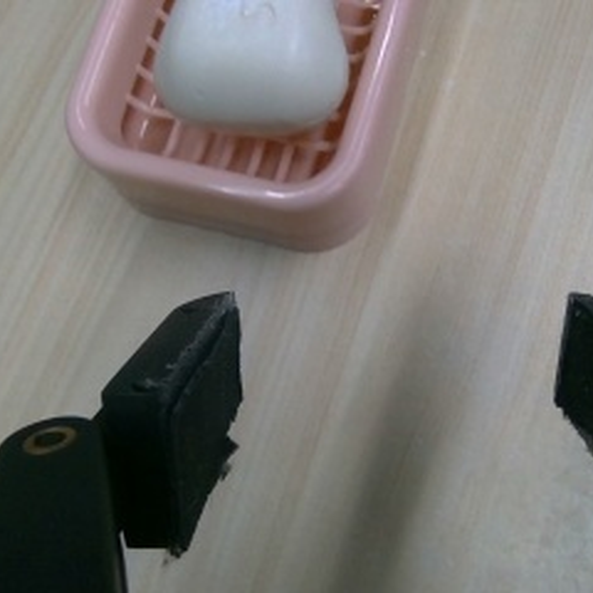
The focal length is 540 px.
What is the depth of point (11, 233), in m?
0.17
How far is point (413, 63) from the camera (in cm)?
17.6
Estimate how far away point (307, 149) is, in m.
0.16
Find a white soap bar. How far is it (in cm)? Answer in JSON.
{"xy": [253, 65], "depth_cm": 13.0}
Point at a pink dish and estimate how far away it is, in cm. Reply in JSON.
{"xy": [277, 191], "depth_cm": 13.7}
